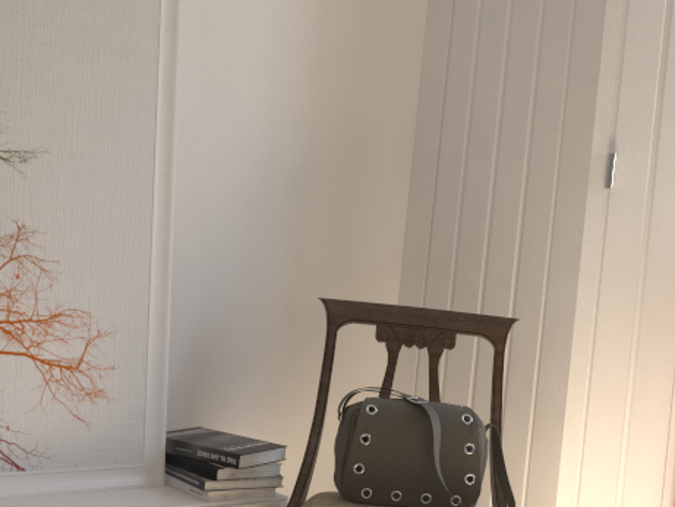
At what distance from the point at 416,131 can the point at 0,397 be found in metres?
1.44

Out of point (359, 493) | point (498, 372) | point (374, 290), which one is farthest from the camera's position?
point (374, 290)

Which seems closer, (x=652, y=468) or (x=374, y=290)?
(x=652, y=468)

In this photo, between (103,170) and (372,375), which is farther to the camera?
(372,375)

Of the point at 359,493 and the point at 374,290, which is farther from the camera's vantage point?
the point at 374,290

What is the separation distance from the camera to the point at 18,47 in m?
2.71

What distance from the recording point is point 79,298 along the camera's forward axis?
280 cm

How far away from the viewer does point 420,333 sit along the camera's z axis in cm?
311

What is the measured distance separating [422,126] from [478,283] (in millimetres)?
483

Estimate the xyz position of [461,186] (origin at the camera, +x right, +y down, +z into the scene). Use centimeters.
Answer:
(33, -18, 345)

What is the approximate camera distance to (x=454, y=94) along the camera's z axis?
11.4ft

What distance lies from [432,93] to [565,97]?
0.46 metres

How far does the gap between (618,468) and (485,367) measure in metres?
0.42

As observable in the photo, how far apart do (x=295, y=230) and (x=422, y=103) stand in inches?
21.7

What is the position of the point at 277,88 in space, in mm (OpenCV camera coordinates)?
(-152, -416, 3247)

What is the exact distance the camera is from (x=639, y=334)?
3.14m

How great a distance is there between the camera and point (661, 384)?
3140 mm

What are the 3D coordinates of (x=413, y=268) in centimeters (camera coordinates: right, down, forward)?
(21, 4, 356)

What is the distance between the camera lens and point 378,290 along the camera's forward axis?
355cm

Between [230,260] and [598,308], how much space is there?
2.97ft

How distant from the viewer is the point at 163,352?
2940mm

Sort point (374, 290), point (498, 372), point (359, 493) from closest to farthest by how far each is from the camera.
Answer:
point (359, 493)
point (498, 372)
point (374, 290)

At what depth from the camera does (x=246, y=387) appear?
3.27 metres
